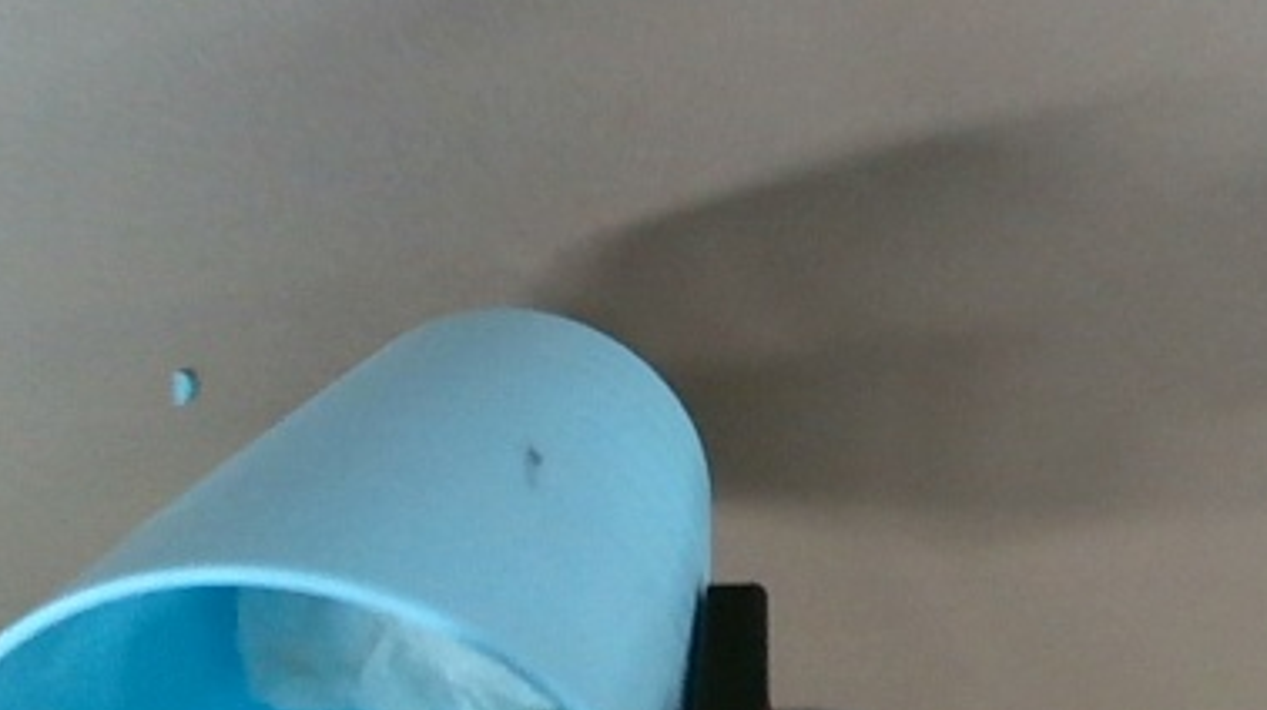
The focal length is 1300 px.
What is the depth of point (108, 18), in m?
0.206
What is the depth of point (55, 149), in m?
0.218
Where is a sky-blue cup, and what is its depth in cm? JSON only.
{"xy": [464, 537], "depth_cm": 12.4}
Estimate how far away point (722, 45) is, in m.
0.198
